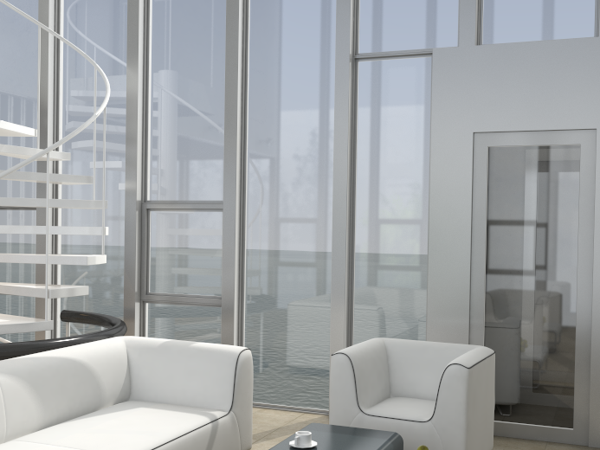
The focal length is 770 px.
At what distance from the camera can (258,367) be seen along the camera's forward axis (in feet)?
19.8

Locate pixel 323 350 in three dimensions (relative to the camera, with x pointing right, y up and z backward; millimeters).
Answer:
(179, -957, -5841)

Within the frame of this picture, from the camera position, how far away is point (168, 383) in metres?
4.50

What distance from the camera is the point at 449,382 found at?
13.4 feet

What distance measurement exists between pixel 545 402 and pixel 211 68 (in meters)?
3.59

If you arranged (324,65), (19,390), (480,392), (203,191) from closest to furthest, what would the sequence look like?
(19,390)
(480,392)
(324,65)
(203,191)

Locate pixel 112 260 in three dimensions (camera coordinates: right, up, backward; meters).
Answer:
(-1.60, -0.31, -6.57)

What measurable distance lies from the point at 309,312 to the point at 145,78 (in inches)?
94.4

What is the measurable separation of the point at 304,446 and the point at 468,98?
288 cm

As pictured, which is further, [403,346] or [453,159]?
[453,159]

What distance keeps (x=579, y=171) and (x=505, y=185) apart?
490mm

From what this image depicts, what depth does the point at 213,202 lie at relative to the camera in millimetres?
6208

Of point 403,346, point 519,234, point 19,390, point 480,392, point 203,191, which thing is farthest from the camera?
point 203,191

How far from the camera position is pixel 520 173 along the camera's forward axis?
17.2 feet

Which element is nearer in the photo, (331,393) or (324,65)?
(331,393)

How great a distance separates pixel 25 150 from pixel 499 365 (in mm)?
3858

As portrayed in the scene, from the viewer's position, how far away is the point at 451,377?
408 cm

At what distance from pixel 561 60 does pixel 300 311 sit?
8.53 ft

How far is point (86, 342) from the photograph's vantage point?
493 centimetres

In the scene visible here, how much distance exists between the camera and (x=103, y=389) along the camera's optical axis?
433cm

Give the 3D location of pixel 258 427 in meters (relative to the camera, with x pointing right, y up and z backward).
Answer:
(-0.29, -1.43, -5.39)

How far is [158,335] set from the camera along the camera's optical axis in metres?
6.39

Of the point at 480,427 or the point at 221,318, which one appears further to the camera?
the point at 221,318
